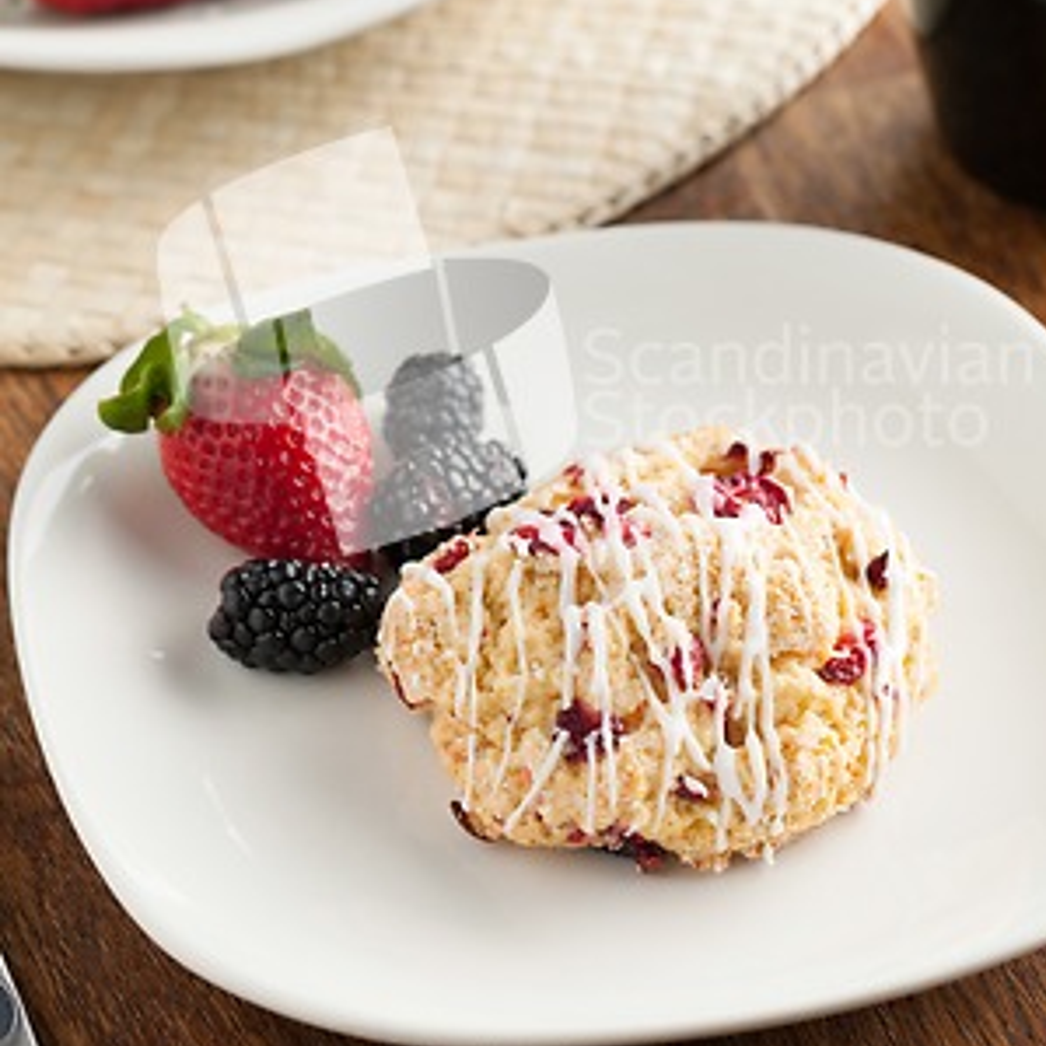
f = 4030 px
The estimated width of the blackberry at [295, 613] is 2 cm.
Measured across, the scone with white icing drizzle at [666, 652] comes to 8 cm.
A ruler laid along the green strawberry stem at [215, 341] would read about 4 cm.
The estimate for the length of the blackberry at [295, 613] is 3 cm.
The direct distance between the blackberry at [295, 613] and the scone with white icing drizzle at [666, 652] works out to 6 cm.
